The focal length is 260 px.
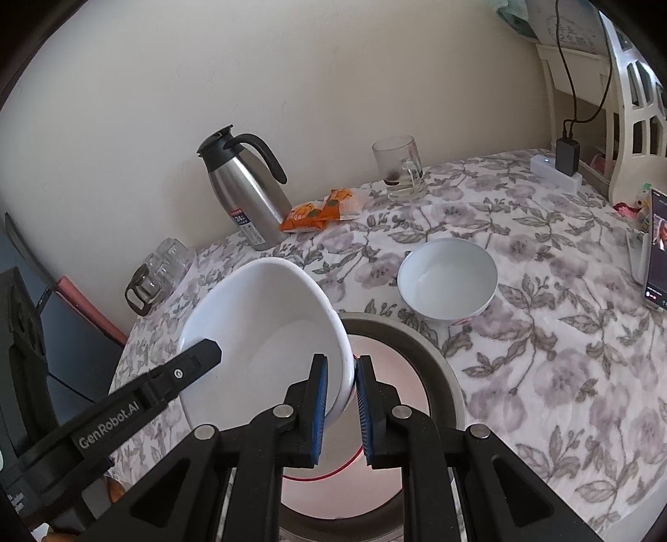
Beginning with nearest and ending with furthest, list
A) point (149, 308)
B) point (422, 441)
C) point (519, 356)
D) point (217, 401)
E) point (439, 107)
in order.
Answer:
1. point (422, 441)
2. point (217, 401)
3. point (519, 356)
4. point (439, 107)
5. point (149, 308)

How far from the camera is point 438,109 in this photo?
463 mm

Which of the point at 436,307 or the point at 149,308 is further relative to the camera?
the point at 149,308

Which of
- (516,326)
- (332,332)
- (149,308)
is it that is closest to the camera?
(332,332)

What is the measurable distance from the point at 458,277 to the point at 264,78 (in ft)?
1.82

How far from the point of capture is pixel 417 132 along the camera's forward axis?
0.51 meters

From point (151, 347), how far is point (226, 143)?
1.694 feet

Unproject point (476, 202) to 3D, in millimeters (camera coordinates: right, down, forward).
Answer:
(241, -121, 379)

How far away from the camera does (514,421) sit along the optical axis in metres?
0.17

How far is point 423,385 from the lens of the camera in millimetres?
187

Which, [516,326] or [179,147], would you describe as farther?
[179,147]

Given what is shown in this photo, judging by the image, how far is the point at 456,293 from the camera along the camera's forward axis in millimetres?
276

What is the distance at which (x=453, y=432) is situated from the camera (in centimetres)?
6.5

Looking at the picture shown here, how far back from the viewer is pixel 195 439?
5.7 centimetres

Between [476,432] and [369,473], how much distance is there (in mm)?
146

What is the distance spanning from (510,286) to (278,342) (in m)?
0.28

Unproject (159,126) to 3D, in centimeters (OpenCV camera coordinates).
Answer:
(-46.2, -39.9, 49.2)

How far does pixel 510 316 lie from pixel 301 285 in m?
0.25

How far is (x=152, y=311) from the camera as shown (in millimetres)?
638

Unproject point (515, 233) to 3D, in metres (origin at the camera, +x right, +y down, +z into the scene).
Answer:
(0.271, -0.063, 0.314)

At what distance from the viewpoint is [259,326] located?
17.0cm

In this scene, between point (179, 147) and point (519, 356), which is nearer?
point (519, 356)

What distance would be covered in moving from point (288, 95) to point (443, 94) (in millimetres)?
338
